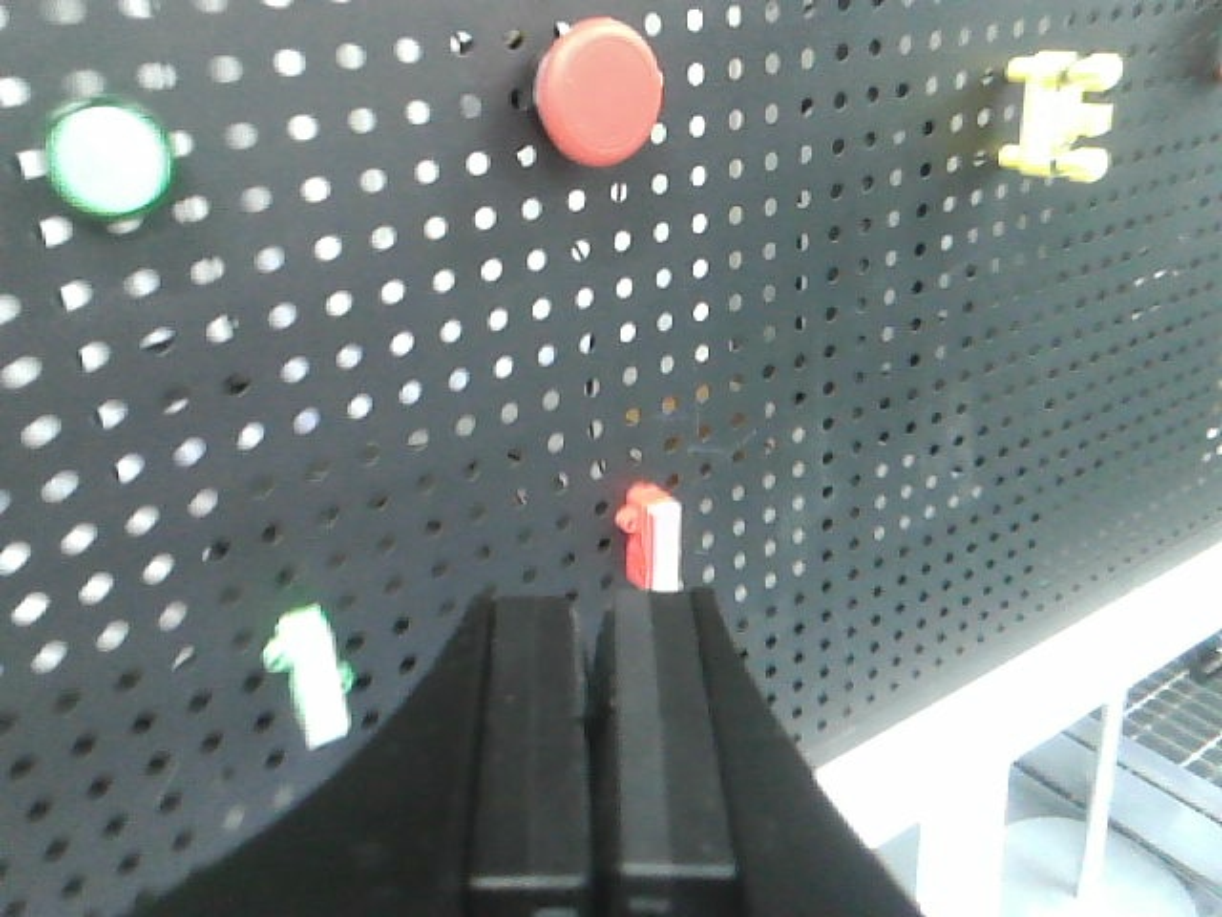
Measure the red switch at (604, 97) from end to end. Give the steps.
Real size ≈ 3.7 cm
Edge pixels: (558, 39), (642, 145)
Size in pixels = √((642 - 558)² + (145 - 39)²) = 135 px
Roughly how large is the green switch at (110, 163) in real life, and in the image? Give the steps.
Real size ≈ 2.8 cm
Edge pixels: (110, 96), (110, 218)
Size in pixels = 218 - 96 = 122 px
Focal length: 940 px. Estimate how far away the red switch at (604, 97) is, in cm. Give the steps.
Depth = focal length × real size / size in pixels = 940 × 3.7 / 135 = 25.8 cm
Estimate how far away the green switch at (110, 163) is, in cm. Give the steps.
Depth = focal length × real size / size in pixels = 940 × 2.8 / 122 = 21.6 cm
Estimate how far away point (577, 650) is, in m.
0.097
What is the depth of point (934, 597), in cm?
45.3
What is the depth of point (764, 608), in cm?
39.3
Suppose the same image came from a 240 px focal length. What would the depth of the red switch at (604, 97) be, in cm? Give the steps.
Depth = focal length × real size / size in pixels = 240 × 3.7 / 135 = 6.6 cm
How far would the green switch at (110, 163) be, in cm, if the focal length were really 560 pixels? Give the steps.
Depth = focal length × real size / size in pixels = 560 × 2.8 / 122 = 12.9 cm
